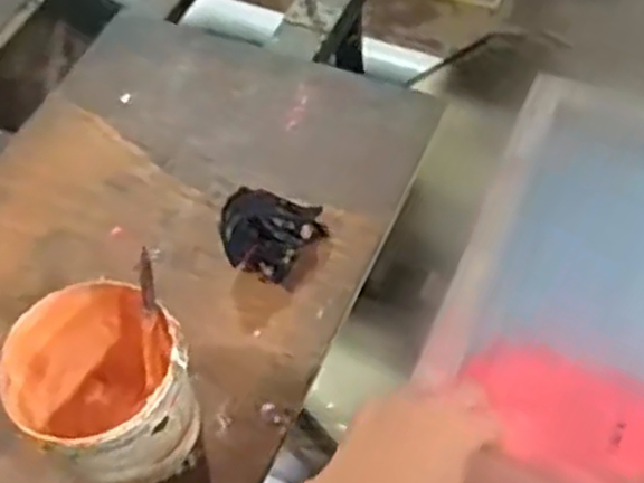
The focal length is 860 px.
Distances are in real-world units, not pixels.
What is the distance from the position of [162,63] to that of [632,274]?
0.523 metres

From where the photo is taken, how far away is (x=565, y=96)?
0.834m

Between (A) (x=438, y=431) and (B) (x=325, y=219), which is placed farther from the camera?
(B) (x=325, y=219)

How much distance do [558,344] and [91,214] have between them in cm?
46.9

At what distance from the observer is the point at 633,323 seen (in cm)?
72.8

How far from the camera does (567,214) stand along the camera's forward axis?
0.783m

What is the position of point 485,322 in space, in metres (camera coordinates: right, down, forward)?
(0.139, 0.069, 0.721)

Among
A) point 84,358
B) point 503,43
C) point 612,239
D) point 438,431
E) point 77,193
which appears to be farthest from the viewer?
point 503,43

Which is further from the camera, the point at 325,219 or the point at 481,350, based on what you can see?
the point at 325,219

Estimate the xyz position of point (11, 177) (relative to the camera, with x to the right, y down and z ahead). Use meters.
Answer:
(-0.306, -0.064, 0.863)

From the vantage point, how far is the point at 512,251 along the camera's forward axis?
756 millimetres

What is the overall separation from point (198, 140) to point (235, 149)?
3.9 cm

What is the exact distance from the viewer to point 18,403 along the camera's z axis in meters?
0.629

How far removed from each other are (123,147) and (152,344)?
12.09 inches

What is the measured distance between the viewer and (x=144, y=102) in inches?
35.98

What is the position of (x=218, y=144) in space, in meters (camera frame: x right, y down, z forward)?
(-0.107, -0.101, 0.899)

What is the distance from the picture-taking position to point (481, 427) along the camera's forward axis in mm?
548

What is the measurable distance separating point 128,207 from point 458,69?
1.066 metres

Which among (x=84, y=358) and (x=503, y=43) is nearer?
(x=84, y=358)

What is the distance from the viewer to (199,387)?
28.23 inches

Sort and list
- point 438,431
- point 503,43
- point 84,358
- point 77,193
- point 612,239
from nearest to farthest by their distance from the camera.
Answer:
point 438,431
point 84,358
point 612,239
point 77,193
point 503,43

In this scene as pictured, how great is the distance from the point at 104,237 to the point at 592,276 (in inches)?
18.32

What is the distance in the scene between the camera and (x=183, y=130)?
0.904 metres
